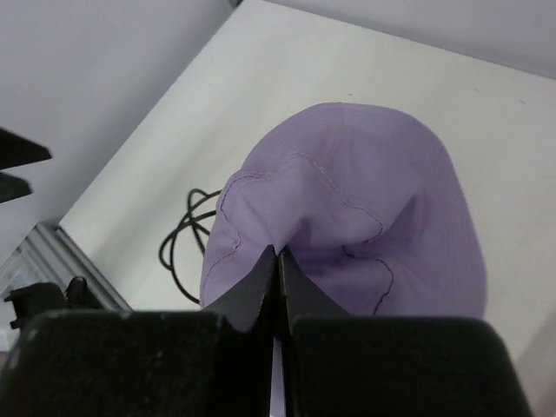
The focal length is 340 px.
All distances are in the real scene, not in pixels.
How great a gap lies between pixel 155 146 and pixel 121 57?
0.20 meters

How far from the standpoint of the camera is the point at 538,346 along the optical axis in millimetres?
410

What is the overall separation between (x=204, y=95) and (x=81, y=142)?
293mm

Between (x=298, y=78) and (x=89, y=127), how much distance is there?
472mm

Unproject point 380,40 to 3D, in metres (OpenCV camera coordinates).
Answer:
(0.192, -0.331, 0.654)

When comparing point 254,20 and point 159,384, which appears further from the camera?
point 254,20

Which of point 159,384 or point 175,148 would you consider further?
point 175,148

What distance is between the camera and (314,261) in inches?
6.62

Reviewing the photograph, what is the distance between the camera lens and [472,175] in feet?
1.67

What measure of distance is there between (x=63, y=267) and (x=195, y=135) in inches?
15.16

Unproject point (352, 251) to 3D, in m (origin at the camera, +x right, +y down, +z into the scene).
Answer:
(0.037, 0.021, 0.180)

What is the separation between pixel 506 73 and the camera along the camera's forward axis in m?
0.55

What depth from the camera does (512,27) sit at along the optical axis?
501 millimetres

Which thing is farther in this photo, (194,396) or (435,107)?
(435,107)

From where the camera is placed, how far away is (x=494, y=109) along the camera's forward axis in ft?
1.75

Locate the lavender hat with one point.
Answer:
(347, 208)

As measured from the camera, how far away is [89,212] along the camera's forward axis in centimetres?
73.7

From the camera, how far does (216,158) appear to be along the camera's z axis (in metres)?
0.68
